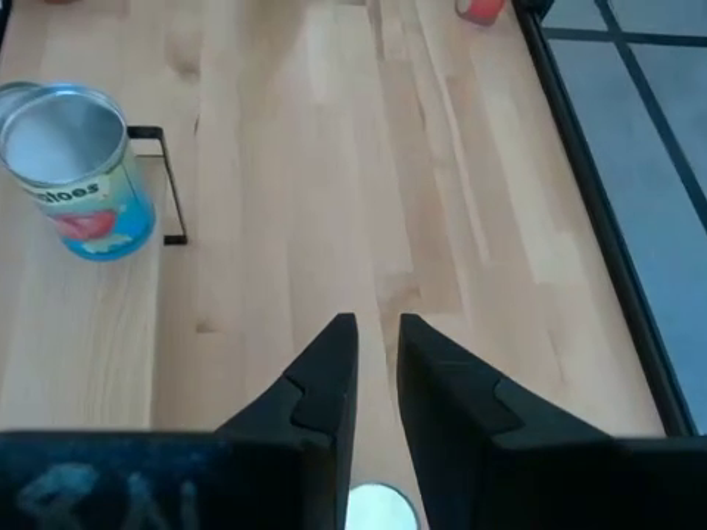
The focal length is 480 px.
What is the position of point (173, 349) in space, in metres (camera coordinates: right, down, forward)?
(-0.174, 0.081, 0.454)

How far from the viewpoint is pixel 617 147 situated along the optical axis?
1.864 metres

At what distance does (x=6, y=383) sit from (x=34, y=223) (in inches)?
4.41

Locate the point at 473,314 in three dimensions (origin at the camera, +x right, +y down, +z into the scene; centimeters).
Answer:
(13.0, 5.4, 53.4)

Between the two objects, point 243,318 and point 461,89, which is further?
point 461,89

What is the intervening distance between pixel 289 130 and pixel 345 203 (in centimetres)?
12.0

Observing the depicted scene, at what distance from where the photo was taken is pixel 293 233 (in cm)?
53.2

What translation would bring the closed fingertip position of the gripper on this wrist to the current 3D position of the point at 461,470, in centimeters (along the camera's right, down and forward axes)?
(1.1, 1.1, -4.0)

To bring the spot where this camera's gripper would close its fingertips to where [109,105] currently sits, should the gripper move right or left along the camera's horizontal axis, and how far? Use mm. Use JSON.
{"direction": "left", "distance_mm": 145}

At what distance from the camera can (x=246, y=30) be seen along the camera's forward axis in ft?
2.110

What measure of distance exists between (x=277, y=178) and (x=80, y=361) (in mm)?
318

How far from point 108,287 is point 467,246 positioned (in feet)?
1.282

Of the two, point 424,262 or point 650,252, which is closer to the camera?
point 424,262

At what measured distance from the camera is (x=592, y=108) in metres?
1.936

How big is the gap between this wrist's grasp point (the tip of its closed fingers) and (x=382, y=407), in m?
0.383

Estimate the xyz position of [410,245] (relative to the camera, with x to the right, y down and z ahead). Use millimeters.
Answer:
(64, -23, 554)

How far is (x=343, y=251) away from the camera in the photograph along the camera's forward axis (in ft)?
1.757

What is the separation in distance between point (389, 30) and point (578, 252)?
0.402 meters

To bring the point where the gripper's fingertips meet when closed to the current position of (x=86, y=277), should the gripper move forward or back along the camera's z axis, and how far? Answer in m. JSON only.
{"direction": "forward", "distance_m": 0.209}

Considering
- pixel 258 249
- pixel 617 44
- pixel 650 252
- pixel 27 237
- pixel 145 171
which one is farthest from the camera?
pixel 617 44

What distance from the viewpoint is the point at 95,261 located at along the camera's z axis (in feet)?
1.060

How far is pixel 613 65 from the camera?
2079 mm

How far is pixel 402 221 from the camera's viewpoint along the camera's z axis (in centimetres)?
56.6

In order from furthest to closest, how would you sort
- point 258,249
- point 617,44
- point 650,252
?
point 617,44 → point 650,252 → point 258,249

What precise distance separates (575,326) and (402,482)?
0.263 metres

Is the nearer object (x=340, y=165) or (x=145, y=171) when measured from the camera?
(x=145, y=171)

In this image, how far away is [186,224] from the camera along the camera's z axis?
0.510 metres
